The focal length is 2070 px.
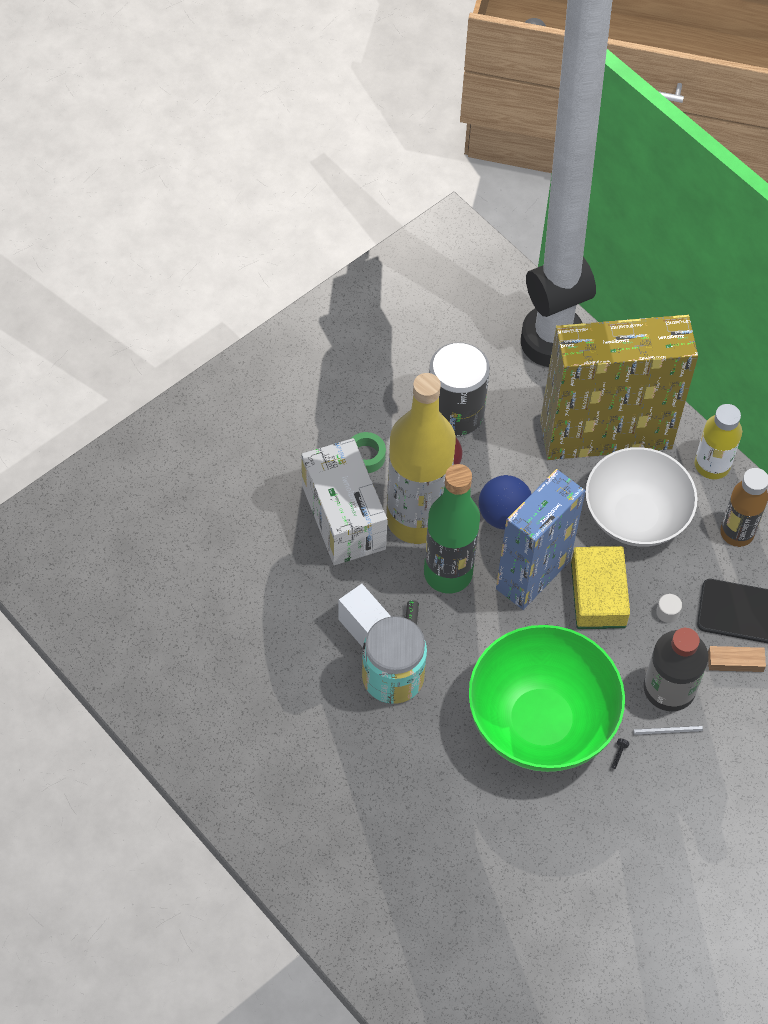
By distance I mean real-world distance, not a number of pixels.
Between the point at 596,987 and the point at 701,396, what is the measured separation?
1067 millimetres

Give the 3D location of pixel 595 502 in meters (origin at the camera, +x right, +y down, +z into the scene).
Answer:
(0.261, -0.012, 2.545)

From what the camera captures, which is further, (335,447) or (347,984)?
(335,447)

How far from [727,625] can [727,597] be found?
0.038 metres

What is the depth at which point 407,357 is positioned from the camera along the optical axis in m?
2.670

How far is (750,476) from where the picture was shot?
2443 millimetres

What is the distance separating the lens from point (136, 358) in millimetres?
3631

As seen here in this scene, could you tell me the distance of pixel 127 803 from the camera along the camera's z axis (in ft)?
10.572

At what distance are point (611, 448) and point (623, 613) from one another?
0.799 feet

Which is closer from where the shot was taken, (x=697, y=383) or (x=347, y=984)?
(x=347, y=984)

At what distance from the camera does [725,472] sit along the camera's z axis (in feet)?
8.474

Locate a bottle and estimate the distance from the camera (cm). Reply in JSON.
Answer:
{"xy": [719, 442], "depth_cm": 251.8}

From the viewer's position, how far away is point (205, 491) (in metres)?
2.565

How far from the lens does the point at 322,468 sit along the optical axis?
8.183 ft

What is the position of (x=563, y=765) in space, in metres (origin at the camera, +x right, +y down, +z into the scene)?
(0.202, 0.285, 2.325)

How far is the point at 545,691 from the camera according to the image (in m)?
2.437

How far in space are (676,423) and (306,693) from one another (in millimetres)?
570

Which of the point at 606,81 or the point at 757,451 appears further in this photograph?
the point at 757,451
